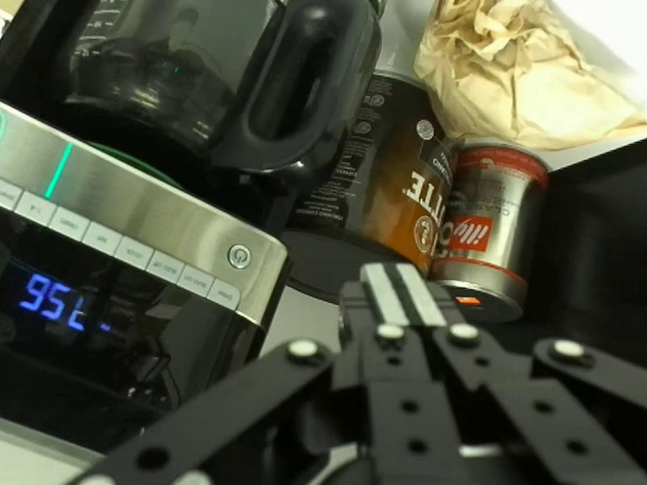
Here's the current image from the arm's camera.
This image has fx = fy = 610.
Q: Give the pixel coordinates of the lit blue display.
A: (53,300)
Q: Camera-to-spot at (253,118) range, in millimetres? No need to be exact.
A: 344 millimeters
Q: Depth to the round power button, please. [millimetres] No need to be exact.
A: 304 millimeters
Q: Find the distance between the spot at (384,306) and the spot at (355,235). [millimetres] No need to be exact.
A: 337 millimeters
